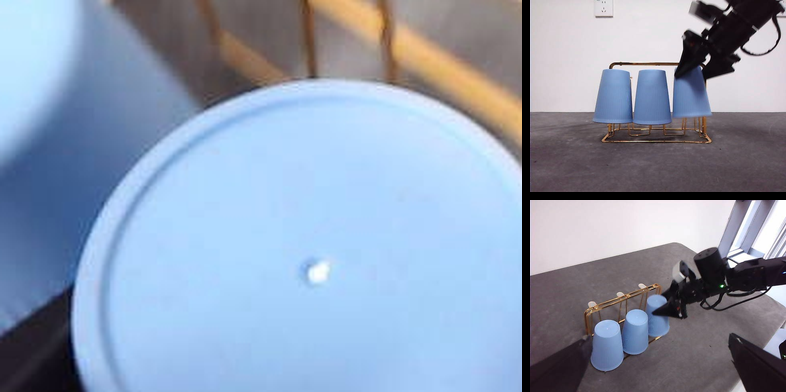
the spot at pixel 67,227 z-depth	14.4 cm
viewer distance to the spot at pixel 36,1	13.4 cm
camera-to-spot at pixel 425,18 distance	29.1 cm
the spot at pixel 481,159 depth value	10.4 cm
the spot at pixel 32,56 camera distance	13.0 cm
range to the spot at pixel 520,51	27.9 cm
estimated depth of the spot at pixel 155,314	10.0 cm
